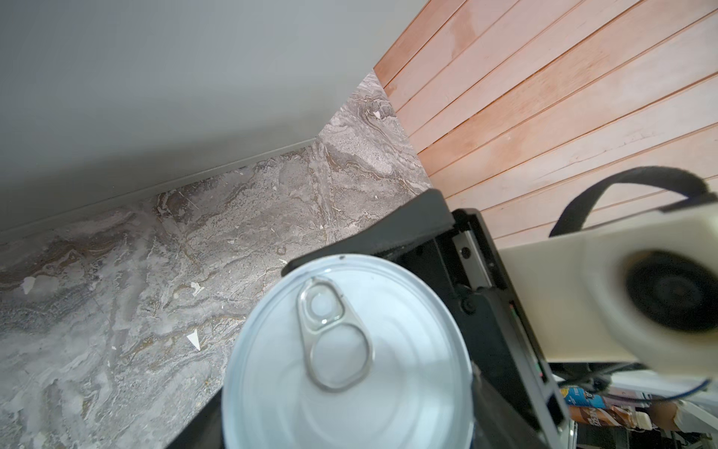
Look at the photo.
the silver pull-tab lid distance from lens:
8.1 centimeters.
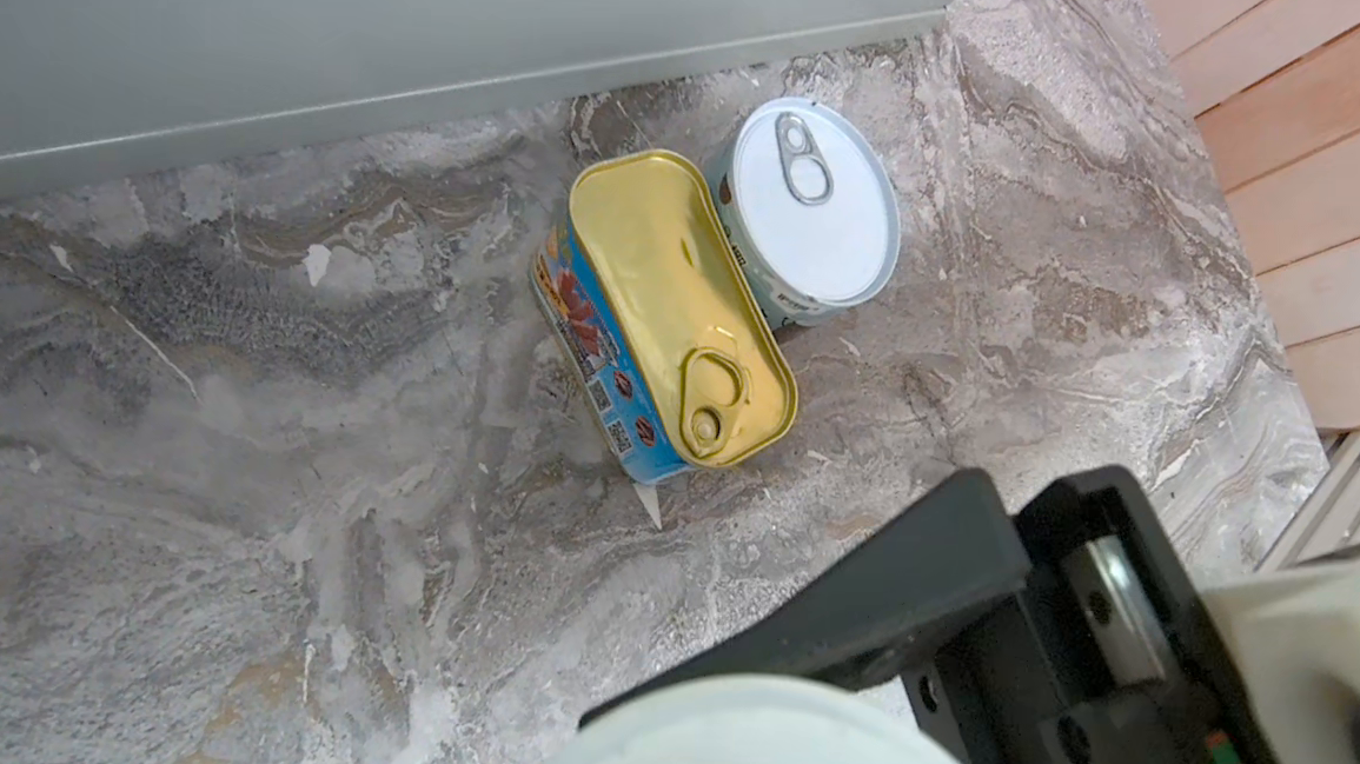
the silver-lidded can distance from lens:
28.8 centimeters.
